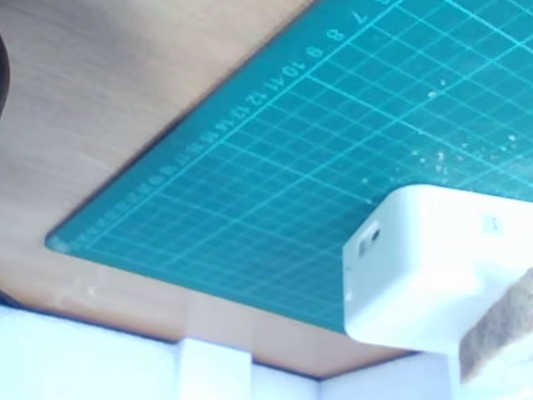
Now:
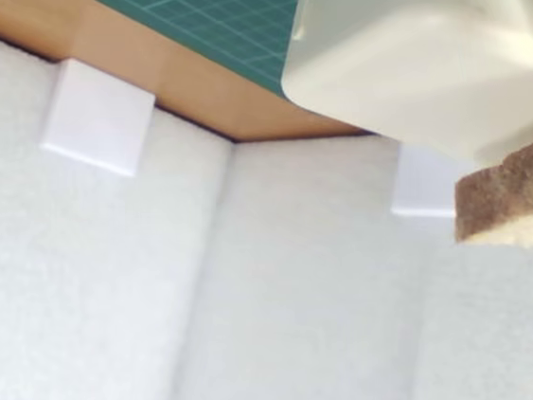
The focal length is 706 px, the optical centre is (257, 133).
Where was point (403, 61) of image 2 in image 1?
[411, 302]
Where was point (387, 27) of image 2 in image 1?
[396, 287]
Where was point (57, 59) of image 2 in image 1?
[176, 340]
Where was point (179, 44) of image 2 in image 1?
[266, 311]
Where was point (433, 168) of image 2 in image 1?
hidden
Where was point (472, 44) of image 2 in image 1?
[443, 287]
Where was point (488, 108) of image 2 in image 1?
[472, 319]
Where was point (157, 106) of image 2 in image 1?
[254, 362]
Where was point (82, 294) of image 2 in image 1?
out of view
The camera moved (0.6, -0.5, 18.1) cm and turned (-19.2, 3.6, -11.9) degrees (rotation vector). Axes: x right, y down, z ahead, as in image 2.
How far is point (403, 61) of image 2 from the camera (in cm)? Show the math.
Match in image 1: (411, 302)
Lens distortion: small
With the camera's turn undone = (411, 302) rotated by (19.2, -3.6, 11.9) degrees = (349, 86)
Shift in x = 349 - 403 = -54 px
Pixels from centre = 349 - 257 = 92 px
Depth = (focal length * move right - pixels from centre * move ahead) / shift = (706 * 0.6 - 92 * 18.1) / (-54) = (423.6 - 1665.2) / (-54) = -1241.6 / (-54) = 23.0 cm
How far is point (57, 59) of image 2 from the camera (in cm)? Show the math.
Match in image 1: (176, 340)
Lens distortion: small
With the camera's turn undone = (176, 340) rotated by (19.2, -3.6, 11.9) degrees = (118, 75)
Shift in x = 118 - 57 = 61 px
Pixels from centre = 118 - 257 = -139 px
Depth = (focal length * move right - pixels from centre * move ahead) / shift = (706 * 0.6 - (-139) * 18.1) / 61 = (423.6 - (-2515.9)) / 61 = 2939.5 / 61 = 48.2 cm
